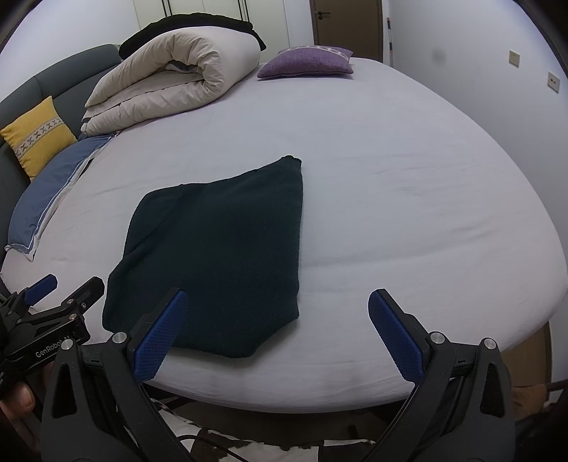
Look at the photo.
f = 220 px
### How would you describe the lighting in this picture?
Bright, soft and fairly even

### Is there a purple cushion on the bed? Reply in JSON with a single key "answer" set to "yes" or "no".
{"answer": "yes"}

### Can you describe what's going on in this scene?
A robot with black arms and blue-padded gripper fingers is positioned at a bed covered with a pale sheet. A dark green piece of cloth lies on the sheet, while cushions and a rolled-up duvet are pushed towards the edges. Behind the bed are white walls and a brown door.

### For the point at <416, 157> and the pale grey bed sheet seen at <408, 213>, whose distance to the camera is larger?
the point at <416, 157>

